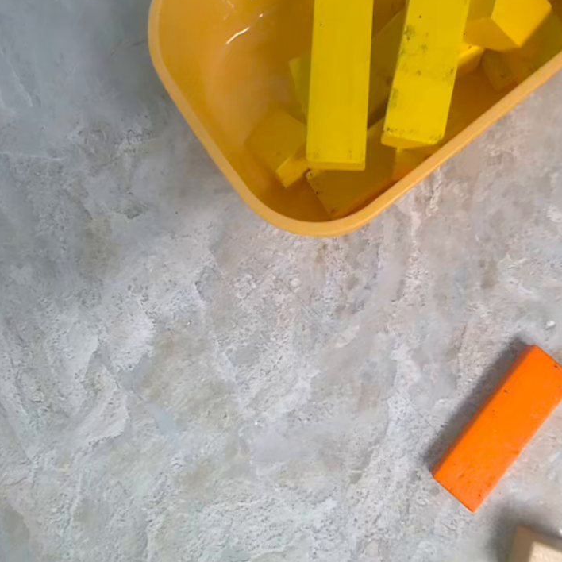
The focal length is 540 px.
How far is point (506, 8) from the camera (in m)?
0.27
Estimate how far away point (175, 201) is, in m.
0.33
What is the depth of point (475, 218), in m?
0.31
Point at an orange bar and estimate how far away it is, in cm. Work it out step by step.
Location: (536, 386)
Edges: (452, 494), (555, 361)
Size in pixels = √((555 − 452)² + (494 − 361)²) = 168 px
Actual size ≈ 8.8 cm
Depth = focal length × actual size ÷ size in pixels = 540 × 8.8 ÷ 168 = 28.3 cm
